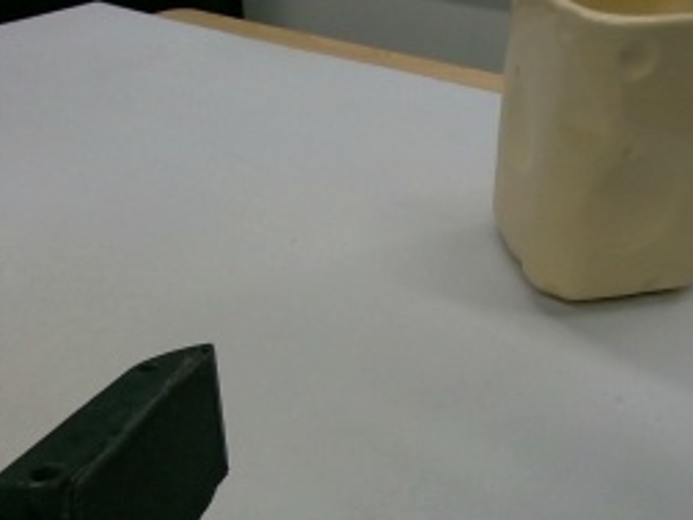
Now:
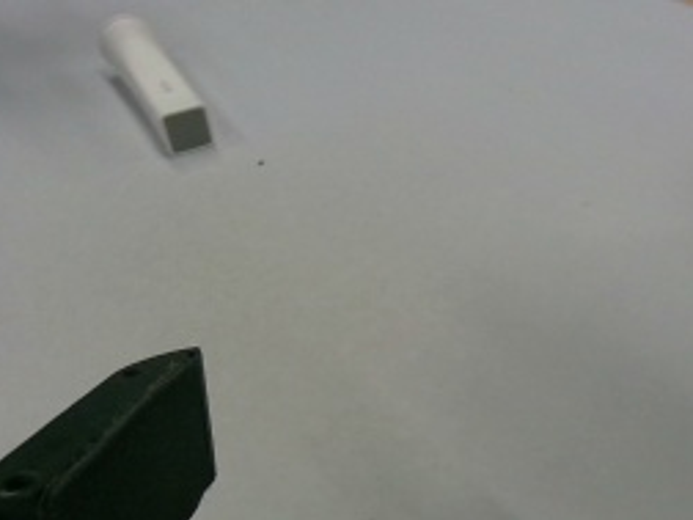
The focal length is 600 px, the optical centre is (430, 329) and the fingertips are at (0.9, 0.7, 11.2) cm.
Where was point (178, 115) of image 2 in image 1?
out of view
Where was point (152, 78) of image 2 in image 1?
out of view
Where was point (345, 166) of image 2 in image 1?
[76, 242]
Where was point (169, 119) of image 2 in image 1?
out of view
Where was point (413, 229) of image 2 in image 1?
[134, 285]
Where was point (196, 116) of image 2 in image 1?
out of view
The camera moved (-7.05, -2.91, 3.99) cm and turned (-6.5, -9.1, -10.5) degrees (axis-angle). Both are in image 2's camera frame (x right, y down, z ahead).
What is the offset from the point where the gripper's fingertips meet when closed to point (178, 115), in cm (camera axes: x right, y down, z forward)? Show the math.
Match in image 1: out of view, so can't triangulate
Depth by eye ≈ 24.0 cm
Right of the camera = (x − centre x) × depth ÷ focal length = (178 − 430) × 24.0 ÷ 600 = -10.1 cm
Down from the camera = (y − centre y) × depth ÷ focal length = (115 − 329) × 24.0 ÷ 600 = -8.6 cm
Offset = (right, down, depth) − fingertips = (-10.1, -8.6, 24.0) − (0.9, 0.7, 11.2) = (-11.0, -9.3, 12.8) cm
Between the fingers? no
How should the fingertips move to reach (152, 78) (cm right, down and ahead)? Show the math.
Match in image 1: out of view, so can't triangulate
Depth by eye ≈ 25.3 cm
Right of the camera = (x − centre x) × depth ÷ focal length = (152 − 430) × 25.3 ÷ 600 = -11.7 cm
Down from the camera = (y − centre y) × depth ÷ focal length = (78 − 329) × 25.3 ÷ 600 = -10.6 cm
Offset = (right, down, depth) − fingertips = (-11.7, -10.6, 25.3) − (0.9, 0.7, 11.2) = (-12.6, -11.3, 14.1) cm
Between the fingers? no
